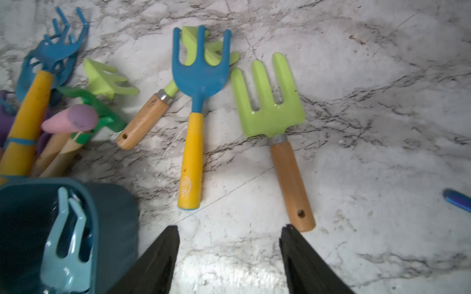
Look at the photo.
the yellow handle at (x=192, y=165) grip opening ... 0.9 inches
